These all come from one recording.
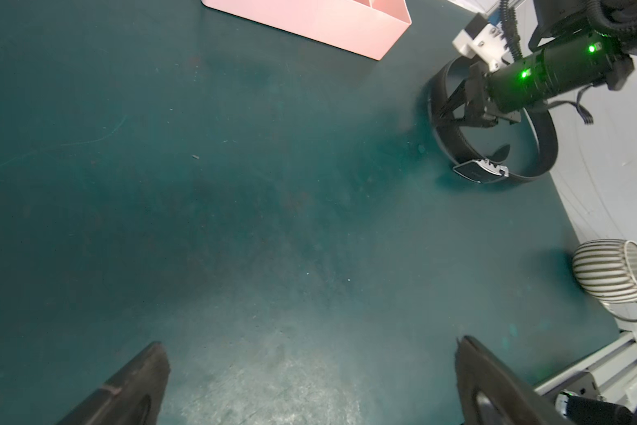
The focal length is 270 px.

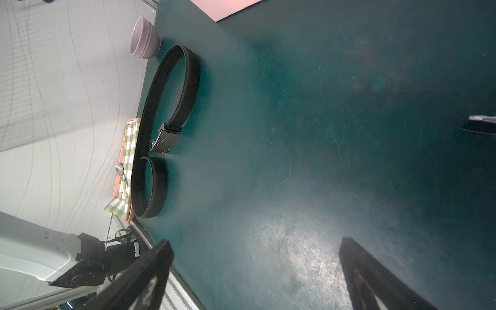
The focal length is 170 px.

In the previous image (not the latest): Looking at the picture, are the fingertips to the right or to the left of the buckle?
left

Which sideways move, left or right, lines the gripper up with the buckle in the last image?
left

